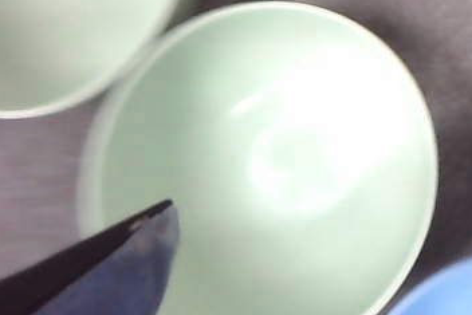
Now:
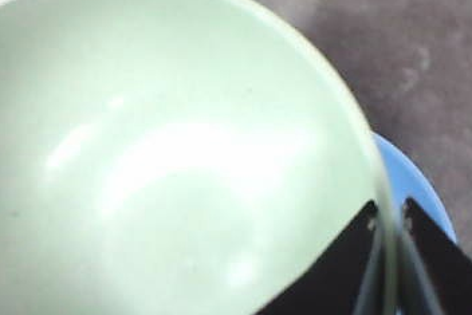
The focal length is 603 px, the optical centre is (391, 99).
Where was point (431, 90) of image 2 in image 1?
out of view
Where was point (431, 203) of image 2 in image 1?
out of view
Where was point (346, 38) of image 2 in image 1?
out of view
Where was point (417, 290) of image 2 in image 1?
on the gripper
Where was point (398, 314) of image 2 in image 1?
on the gripper
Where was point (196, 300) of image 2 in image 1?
out of view
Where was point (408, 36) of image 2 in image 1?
out of view
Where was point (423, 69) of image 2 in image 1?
out of view
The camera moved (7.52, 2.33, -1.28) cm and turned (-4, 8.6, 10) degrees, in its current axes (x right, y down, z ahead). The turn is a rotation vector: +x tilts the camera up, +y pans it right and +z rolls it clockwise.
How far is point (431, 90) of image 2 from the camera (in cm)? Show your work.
Match in image 1: out of view, so can't triangulate
Depth by eye ≈ 28.8 cm
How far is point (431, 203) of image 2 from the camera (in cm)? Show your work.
Match in image 1: out of view, so can't triangulate
Depth by eye ≈ 22.9 cm
